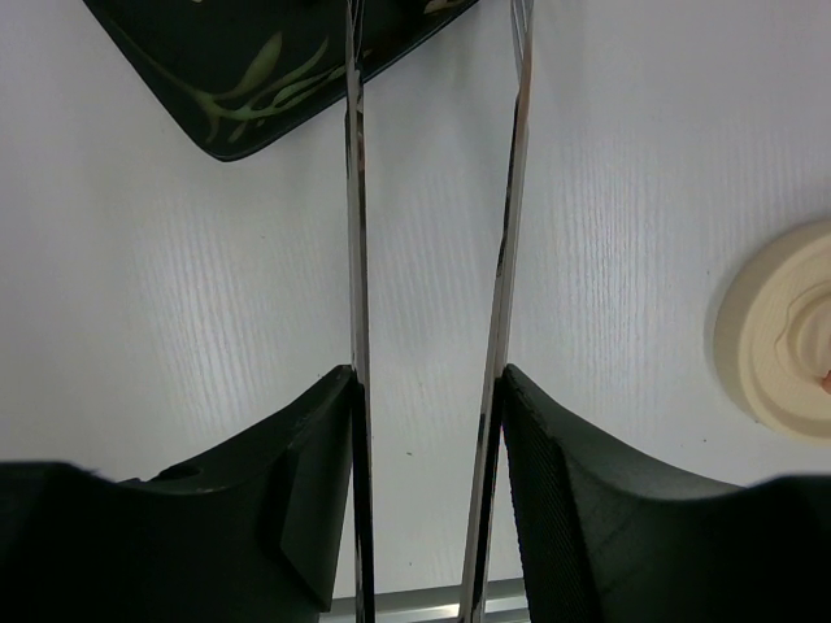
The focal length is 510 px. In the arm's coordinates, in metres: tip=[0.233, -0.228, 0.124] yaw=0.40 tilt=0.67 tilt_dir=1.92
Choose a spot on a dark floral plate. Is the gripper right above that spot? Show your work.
Dark floral plate: at (240, 70)
Spot straight below the gripper: (419, 307)
Offset right in the image ~ -0.076 m
Offset up in the image ~ 0.108 m
Image right, in the arm's axes = (cos(yaw), sin(yaw)) = (cos(0.40), sin(0.40)) = (0.921, 0.389)
Image up, in the arm's axes = (-sin(yaw), cos(yaw)) = (-0.389, 0.921)
Move = offset right * image right + offset up * image up = -0.076 * (0.921, 0.389) + 0.108 * (-0.389, 0.921) = (-0.112, 0.070) m
Goal = tip + move = (0.233, -0.228) + (-0.112, 0.070) = (0.121, -0.158) m
Length of the move = sqrt((-0.112)**2 + 0.070**2) = 0.132 m
Lined up (within 0.02 m)? 0.132 >= 0.02, so no
